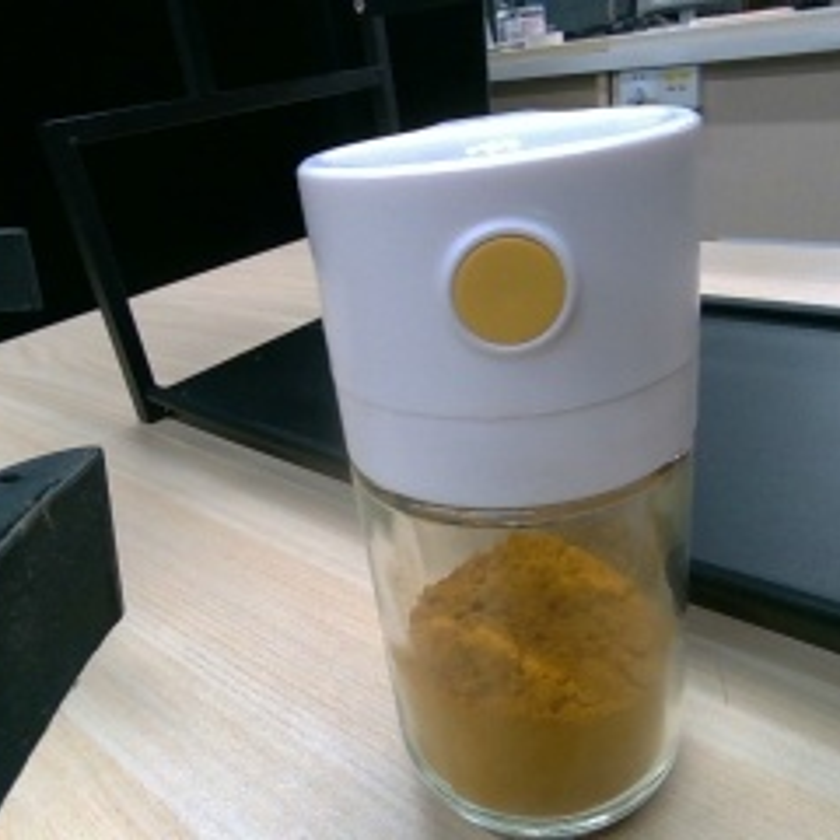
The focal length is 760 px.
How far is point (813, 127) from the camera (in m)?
1.47
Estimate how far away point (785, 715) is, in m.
0.18
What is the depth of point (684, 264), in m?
0.11
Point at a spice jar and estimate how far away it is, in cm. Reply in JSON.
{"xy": [498, 225], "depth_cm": 10.0}
